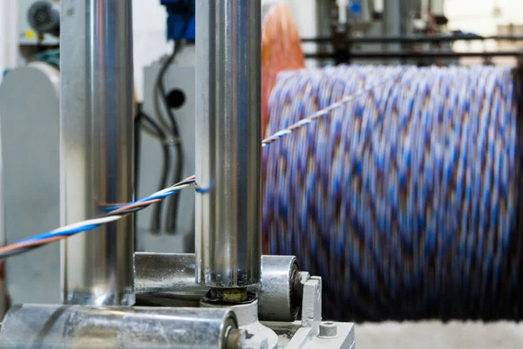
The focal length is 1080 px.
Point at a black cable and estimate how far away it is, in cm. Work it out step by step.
Position in the image: (173, 126)
Edge pixels: (172, 232), (191, 2)
Apparent size = √((191 - 172)² + (232 - 2)²) = 231 px
Actual size ≈ 65.0 cm
Distance from the camera = focal length × actual size / apparent size = 1080 × 65.0 / 231 = 303.9 cm
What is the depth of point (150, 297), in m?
1.916
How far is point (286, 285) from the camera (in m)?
1.906
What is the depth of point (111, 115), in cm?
174.6
